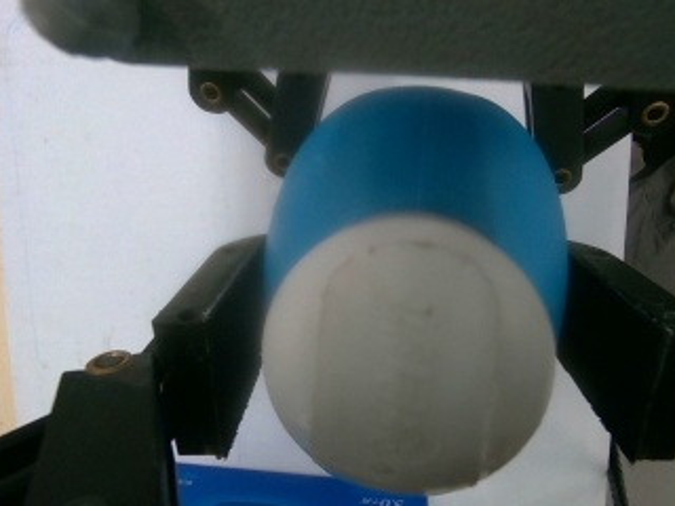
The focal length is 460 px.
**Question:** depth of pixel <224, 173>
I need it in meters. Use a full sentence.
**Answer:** The distance from the camera to pixel <224, 173> is 0.362 m.

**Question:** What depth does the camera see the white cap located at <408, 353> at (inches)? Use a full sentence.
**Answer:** Relative to the camera, the white cap located at <408, 353> sits at a depth of 1.9 in.

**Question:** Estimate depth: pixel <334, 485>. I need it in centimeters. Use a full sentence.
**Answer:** The range from the camera to pixel <334, 485> is 36.5 cm.

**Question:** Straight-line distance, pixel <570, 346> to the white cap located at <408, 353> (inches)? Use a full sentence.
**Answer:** A string stretched from pixel <570, 346> to the white cap located at <408, 353> would measure 3.1 in.

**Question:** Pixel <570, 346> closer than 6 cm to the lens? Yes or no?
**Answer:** no

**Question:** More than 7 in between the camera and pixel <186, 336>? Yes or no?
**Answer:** no

